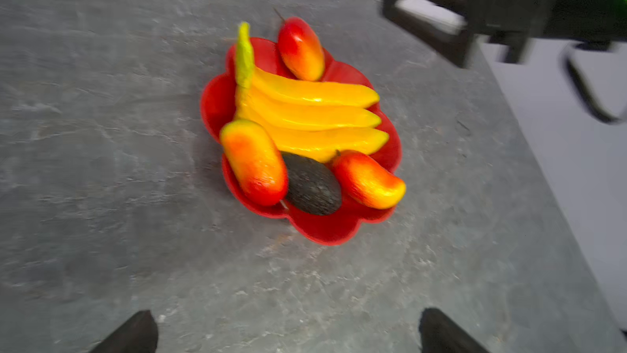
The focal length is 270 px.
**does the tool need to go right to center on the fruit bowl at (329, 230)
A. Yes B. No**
A. Yes

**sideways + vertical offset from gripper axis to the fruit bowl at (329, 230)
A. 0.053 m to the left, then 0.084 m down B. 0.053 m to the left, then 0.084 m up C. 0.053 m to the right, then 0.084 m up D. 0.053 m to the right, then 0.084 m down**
D. 0.053 m to the right, then 0.084 m down

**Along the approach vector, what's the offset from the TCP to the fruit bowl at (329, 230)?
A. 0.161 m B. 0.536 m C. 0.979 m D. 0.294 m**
A. 0.161 m

